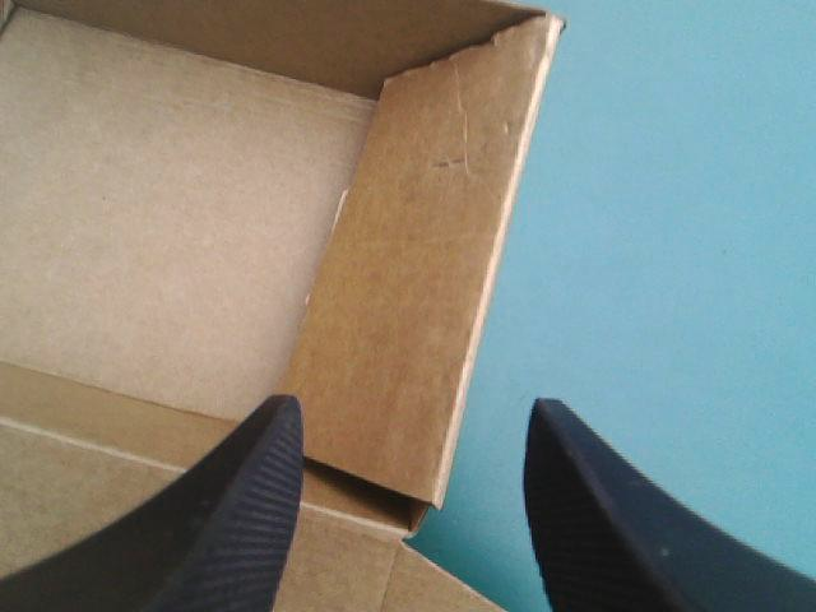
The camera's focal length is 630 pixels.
In the left-right direction, the brown box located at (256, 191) is displaced from the claw by 3.1 in left.
